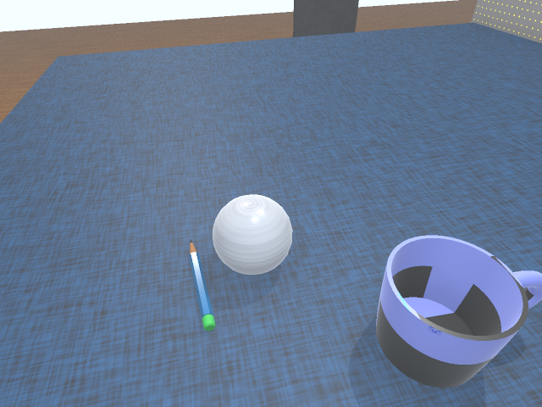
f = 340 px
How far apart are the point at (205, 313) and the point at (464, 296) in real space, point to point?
around 18 centimeters
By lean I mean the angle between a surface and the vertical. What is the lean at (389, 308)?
around 2°
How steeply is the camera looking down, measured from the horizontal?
around 39°
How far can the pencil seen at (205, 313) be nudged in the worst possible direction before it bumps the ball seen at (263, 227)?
around 2 centimeters
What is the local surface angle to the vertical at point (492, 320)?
around 4°
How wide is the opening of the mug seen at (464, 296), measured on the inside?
around 7 centimeters
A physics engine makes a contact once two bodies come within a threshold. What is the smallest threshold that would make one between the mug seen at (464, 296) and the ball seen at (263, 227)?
around 7 centimeters
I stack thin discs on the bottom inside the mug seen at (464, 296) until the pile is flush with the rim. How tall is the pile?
around 6 centimeters
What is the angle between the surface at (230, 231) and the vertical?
around 42°
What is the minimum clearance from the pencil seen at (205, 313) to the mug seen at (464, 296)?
around 11 centimeters
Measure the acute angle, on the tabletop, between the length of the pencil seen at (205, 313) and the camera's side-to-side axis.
around 71°
